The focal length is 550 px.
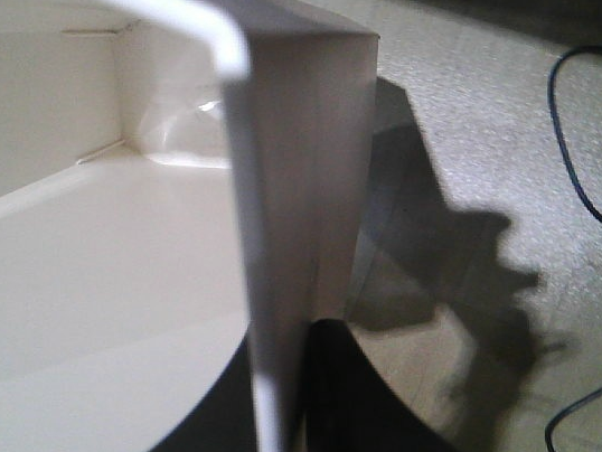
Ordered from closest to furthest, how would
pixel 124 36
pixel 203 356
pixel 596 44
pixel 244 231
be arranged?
pixel 244 231 < pixel 203 356 < pixel 124 36 < pixel 596 44

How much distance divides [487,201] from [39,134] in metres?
0.484

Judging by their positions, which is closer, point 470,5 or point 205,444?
point 205,444

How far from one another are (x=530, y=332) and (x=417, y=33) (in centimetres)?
41.2

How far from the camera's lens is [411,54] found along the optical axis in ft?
2.317

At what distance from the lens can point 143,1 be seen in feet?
0.282

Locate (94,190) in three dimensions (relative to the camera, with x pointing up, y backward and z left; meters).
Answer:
(0.030, -0.469, 0.175)

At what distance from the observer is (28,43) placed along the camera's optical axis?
1.326ft

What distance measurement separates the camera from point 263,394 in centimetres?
7.0

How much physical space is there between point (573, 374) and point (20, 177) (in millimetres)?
684

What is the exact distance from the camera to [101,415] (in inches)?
10.28

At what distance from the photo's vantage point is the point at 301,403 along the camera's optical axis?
2.82 inches

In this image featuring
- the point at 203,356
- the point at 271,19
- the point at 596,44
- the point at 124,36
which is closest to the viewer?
the point at 271,19

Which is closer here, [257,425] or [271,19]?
[257,425]

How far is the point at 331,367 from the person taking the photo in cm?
7.9

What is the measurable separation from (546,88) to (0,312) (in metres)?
0.626

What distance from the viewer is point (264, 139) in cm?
8.5

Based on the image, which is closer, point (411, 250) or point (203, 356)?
point (203, 356)

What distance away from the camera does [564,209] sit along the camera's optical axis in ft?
2.268

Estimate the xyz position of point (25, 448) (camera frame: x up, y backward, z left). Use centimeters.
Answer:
(-9.6, -24.2, 11.9)

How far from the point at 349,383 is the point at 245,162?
3.4 cm

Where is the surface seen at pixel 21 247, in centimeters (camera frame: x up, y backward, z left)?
(-1.5, -37.8, 19.0)

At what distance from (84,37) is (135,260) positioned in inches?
8.30
